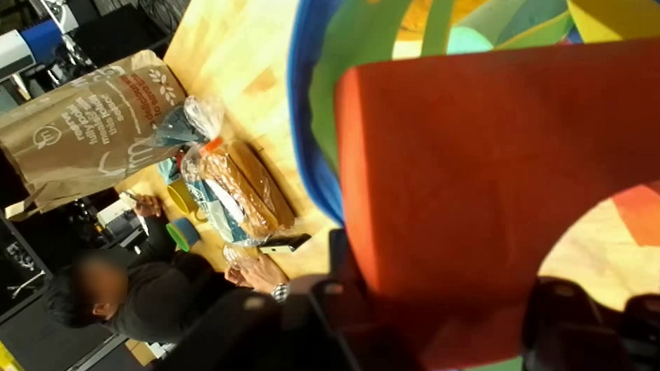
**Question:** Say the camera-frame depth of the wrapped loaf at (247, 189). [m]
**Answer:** 0.951 m

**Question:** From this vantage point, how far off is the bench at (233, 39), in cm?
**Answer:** 78.2 cm

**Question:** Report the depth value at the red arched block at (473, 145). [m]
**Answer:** 0.117 m

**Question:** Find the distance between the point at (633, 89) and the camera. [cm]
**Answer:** 11.8 cm

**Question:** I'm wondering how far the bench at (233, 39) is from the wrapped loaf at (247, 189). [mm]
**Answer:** 282 mm

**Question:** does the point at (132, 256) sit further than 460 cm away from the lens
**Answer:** no

